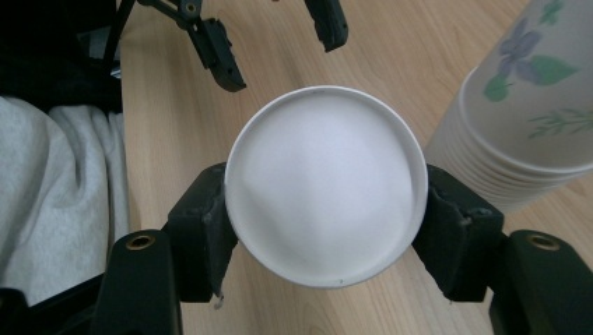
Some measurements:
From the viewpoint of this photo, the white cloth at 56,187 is 243 mm away.
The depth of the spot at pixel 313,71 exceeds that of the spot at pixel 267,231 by 220 mm.
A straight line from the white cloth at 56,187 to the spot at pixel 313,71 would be 247 mm long.
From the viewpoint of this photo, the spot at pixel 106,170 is 296 mm away.
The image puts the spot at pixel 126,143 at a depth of 297 mm.
